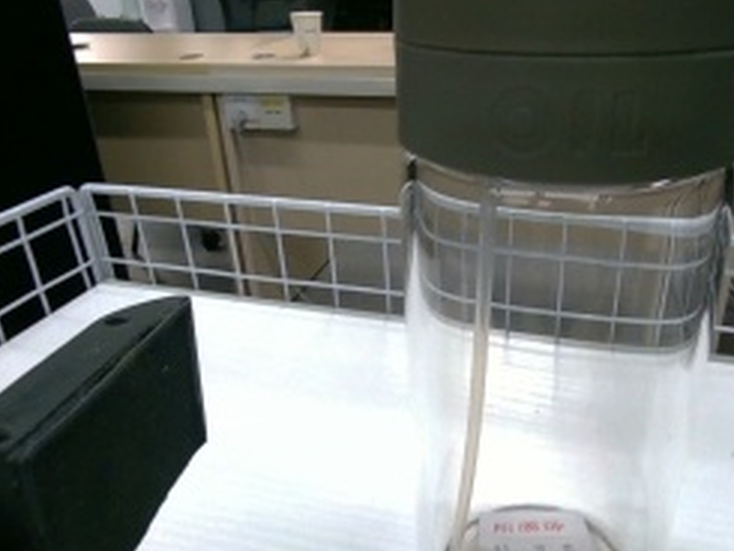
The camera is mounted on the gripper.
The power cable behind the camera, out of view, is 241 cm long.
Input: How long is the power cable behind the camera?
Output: The power cable is 241 cm long.
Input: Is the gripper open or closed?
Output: Can't tell from this view
Input: Give me the direct distance from the thin straw at x=477, y=372 to point x=37, y=94. Measure in inches. Roughly is fine. Spell it out.
Output: fifty inches
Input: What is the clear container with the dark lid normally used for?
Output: It is normally used for storing and dispensing cooking oil.
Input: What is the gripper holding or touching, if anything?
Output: Nothing can be seen being held or touched by the gripper.
